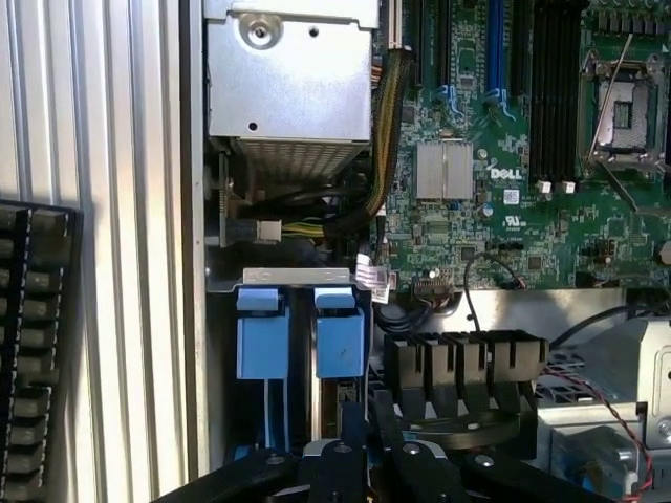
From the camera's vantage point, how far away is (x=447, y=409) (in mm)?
243

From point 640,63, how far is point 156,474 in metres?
0.507

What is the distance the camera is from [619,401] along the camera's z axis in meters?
0.262

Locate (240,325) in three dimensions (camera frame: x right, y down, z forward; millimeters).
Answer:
(-38, 28, 167)

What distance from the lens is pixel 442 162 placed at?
30.2 centimetres

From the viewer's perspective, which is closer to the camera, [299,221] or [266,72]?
[266,72]

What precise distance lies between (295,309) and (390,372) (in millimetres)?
103

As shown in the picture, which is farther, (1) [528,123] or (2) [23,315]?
(1) [528,123]

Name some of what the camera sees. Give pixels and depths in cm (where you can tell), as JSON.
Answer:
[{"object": "tagged wire", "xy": [369, 278]}, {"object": "white connector", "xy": [267, 227], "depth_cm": 21.5}, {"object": "drive cage", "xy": [299, 278], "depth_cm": 17.1}]

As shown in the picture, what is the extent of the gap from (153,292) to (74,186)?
0.317 ft

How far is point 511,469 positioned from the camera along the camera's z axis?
0.095 meters

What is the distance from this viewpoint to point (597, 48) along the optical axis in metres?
0.322

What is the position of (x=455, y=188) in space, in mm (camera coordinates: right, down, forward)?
(89, -50, 303)

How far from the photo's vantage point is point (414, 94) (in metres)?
0.306

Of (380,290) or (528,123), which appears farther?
(528,123)

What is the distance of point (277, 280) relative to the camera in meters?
0.170

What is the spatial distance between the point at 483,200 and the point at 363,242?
0.391 feet

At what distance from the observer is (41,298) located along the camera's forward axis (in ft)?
0.893
